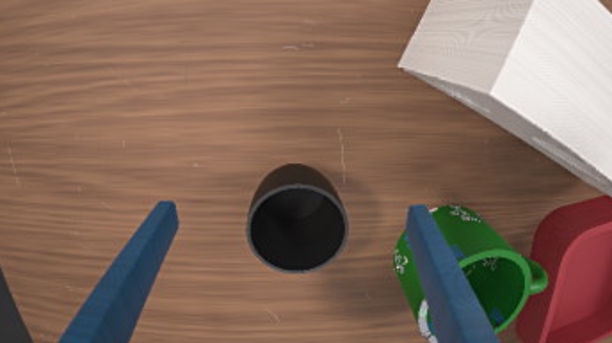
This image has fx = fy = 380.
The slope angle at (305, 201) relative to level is 0°.
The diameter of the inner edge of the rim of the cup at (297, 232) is 4.7 cm.
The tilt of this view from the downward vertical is 20°.
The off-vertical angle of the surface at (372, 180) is 90°.
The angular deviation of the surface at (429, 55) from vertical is 0°.
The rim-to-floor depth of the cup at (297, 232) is 4.8 cm.
